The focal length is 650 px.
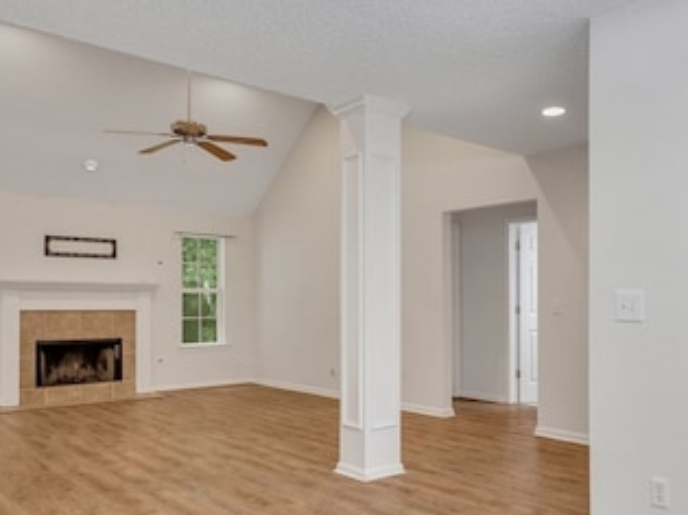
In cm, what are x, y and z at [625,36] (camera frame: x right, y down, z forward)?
(125, -98, 277)

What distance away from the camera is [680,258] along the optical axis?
247 cm

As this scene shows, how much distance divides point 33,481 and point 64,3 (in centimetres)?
302

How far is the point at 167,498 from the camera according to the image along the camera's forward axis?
396 cm

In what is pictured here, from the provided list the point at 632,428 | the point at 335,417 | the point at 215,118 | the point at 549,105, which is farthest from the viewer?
the point at 215,118

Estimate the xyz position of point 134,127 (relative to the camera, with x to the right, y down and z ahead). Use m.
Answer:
(-2.29, -1.44, 8.11)

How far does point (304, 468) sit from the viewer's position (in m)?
4.55

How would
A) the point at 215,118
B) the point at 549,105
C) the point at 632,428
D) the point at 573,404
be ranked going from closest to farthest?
the point at 632,428
the point at 549,105
the point at 573,404
the point at 215,118

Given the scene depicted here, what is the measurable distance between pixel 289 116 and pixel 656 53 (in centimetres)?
647

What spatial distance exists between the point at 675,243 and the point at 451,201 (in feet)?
14.0

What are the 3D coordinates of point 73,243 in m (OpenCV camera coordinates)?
(-3.16, -0.13, 8.62)

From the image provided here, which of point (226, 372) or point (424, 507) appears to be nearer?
point (424, 507)

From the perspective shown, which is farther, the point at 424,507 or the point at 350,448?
the point at 350,448

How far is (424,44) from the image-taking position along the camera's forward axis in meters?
3.37

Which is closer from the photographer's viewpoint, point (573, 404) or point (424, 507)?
point (424, 507)

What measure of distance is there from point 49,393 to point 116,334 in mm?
1011

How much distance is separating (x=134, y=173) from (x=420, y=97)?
17.3ft

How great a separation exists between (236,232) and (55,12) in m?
6.68

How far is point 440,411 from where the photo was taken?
21.5ft

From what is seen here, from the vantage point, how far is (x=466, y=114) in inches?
179

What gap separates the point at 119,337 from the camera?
8763 mm

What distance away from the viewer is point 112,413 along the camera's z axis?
7346 millimetres

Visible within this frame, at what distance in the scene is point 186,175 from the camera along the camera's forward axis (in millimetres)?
8954
